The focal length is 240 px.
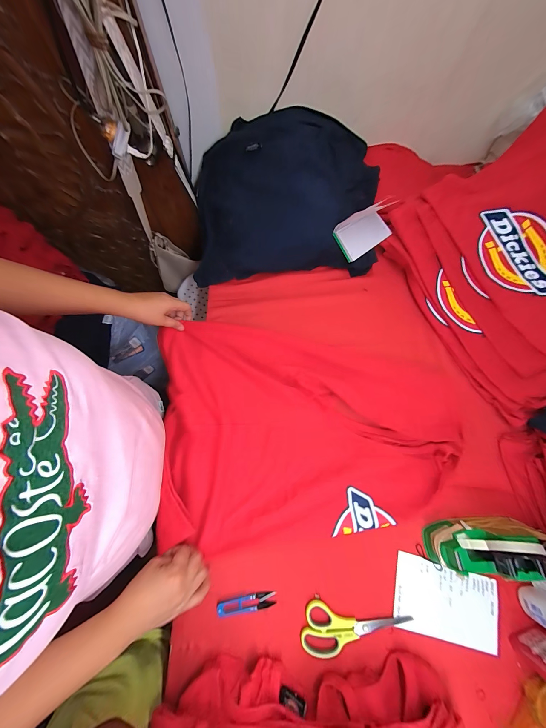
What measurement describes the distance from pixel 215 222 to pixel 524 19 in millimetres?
794

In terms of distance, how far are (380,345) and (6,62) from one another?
36.50 inches

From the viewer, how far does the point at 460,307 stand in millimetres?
547

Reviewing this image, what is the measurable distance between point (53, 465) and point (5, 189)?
91.1cm

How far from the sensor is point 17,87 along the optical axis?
0.48 metres

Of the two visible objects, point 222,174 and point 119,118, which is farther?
point 222,174

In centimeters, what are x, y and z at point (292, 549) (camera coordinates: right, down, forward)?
(3.6, 34.7, 44.5)

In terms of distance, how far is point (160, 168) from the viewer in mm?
608

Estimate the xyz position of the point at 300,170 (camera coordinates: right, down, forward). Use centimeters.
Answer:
(6.3, -44.9, 55.2)

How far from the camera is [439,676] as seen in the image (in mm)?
378

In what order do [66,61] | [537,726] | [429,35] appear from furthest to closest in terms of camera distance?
1. [429,35]
2. [66,61]
3. [537,726]

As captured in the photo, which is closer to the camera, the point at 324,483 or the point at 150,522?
the point at 150,522

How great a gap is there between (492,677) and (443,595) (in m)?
0.12

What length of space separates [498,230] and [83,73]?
0.90 meters

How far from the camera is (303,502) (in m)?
0.46

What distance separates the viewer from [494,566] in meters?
0.39

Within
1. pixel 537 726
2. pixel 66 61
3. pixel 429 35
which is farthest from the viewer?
pixel 429 35

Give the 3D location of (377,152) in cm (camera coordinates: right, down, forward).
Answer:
(29.0, -59.0, 66.5)

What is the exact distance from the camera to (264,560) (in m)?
0.44

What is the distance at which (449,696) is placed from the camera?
36.6cm

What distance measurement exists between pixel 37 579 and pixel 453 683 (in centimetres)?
60.8

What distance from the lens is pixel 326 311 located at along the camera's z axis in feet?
1.94

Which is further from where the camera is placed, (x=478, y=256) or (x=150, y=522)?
(x=478, y=256)
